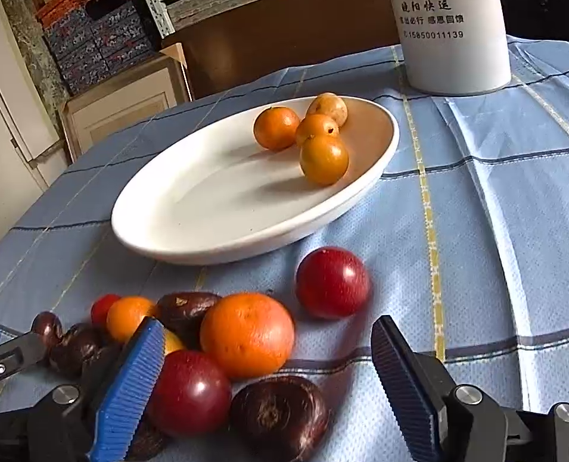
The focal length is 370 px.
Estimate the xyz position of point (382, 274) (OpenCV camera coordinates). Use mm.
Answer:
(56, 25, 203)

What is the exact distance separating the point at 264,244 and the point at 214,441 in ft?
0.368

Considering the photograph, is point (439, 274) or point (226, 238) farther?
point (226, 238)

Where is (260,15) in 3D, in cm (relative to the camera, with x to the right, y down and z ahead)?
(-7.5, -71.4, 106.3)

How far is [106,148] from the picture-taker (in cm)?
64.0

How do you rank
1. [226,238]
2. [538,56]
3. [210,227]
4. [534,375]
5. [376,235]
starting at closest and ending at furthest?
1. [534,375]
2. [376,235]
3. [226,238]
4. [210,227]
5. [538,56]

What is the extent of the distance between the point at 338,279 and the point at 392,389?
0.087 meters

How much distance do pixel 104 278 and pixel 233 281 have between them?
134mm

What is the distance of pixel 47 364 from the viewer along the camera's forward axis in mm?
220

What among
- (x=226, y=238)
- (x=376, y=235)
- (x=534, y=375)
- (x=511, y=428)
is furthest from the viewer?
(x=226, y=238)

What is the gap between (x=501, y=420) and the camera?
0.205 ft

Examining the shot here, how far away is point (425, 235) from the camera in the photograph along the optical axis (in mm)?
218

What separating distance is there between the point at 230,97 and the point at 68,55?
1.225 metres

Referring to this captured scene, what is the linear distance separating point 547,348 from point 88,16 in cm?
170.7

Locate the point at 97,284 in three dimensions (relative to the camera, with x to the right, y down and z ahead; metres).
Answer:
(-0.163, 0.048, 0.289)

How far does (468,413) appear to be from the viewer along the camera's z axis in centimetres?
6.7

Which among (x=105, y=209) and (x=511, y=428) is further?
(x=105, y=209)

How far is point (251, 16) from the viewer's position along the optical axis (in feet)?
3.508

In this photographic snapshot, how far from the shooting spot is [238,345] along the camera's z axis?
0.519 ft

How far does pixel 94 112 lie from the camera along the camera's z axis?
1286 millimetres

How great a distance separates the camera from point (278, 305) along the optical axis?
174 mm

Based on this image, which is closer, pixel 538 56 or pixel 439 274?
pixel 439 274

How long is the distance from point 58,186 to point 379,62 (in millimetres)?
587
